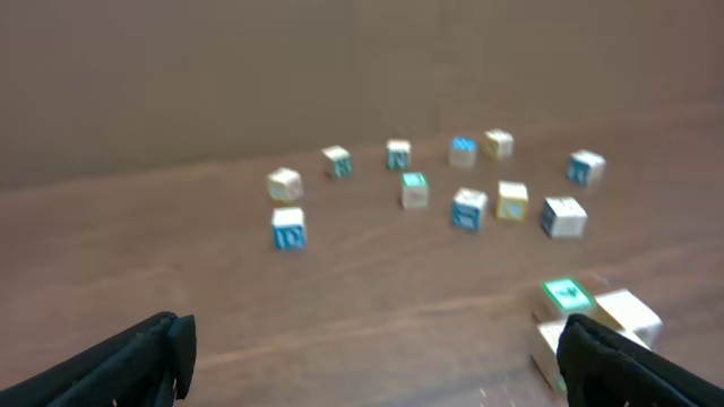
further back: the surface at 369,296 or the surface at 161,72 - The surface at 161,72
distance from camera to the surface at 679,44 - 691 mm
shallower of the surface at 131,275 and the surface at 229,41 - The surface at 131,275
